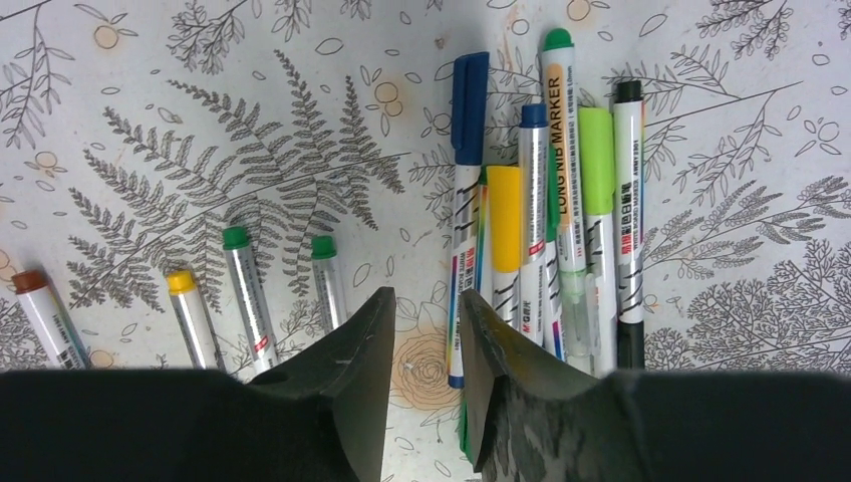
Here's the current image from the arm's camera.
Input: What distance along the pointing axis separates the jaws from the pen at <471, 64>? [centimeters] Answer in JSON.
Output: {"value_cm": 6.9}
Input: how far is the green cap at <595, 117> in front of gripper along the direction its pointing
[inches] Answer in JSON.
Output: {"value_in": 2.3}
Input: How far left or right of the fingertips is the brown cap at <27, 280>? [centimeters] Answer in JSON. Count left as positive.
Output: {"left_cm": 17.0}
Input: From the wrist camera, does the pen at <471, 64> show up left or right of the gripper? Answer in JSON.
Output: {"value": "right"}
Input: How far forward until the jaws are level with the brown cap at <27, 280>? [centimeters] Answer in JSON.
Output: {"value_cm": 2.4}
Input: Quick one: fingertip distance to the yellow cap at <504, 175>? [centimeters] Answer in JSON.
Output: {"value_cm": 5.3}
